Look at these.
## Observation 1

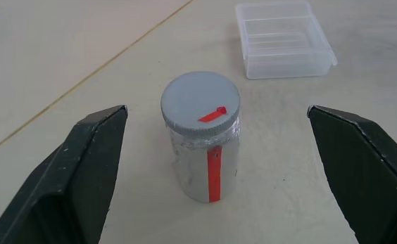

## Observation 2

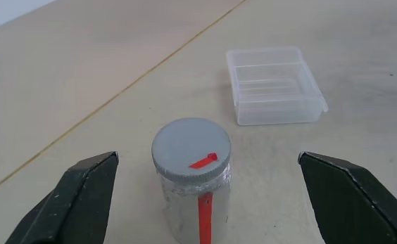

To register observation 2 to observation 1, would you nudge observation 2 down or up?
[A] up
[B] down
[A]
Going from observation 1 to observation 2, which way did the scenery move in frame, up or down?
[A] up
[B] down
[B]
